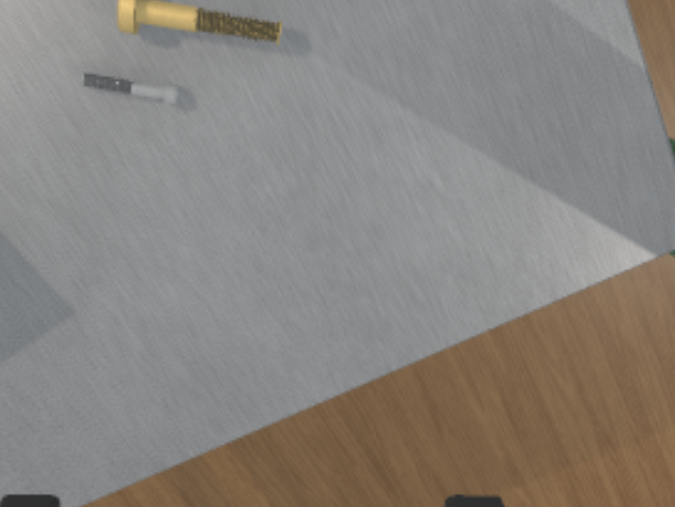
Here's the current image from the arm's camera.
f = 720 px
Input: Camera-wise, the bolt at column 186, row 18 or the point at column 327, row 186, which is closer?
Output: the bolt at column 186, row 18
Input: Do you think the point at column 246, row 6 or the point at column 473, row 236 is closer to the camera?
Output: the point at column 246, row 6
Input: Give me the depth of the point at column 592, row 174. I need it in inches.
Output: 13.4 inches
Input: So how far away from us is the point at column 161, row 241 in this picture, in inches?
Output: 13.2 inches
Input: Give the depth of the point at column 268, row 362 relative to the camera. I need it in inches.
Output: 14.4 inches
